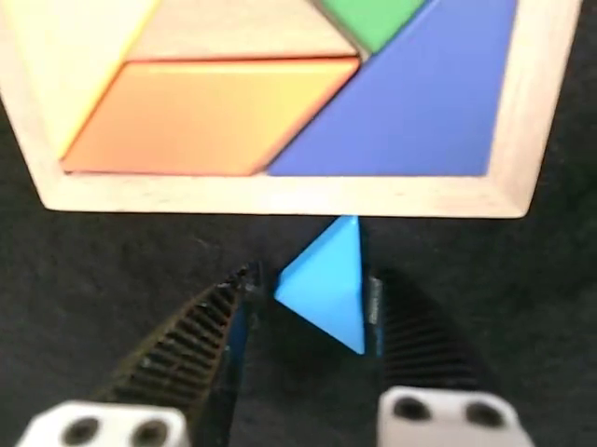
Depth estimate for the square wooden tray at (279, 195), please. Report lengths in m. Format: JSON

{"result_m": 0.117}

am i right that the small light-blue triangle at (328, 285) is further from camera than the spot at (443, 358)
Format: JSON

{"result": true}

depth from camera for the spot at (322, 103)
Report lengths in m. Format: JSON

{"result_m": 0.102}

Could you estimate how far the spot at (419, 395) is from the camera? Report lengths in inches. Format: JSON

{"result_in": 3.1}

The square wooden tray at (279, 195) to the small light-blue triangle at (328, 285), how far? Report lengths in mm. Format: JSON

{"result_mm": 32}

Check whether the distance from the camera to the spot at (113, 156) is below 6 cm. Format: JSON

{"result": false}

